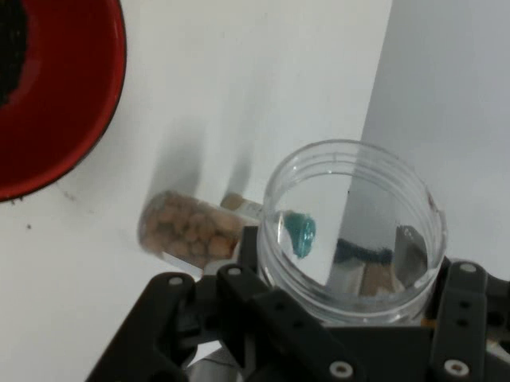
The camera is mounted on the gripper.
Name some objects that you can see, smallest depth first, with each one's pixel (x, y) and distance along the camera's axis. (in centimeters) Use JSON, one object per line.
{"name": "red bowl", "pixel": [68, 93], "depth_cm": 29.7}
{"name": "jar of brown balls", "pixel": [184, 231], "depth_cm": 40.6}

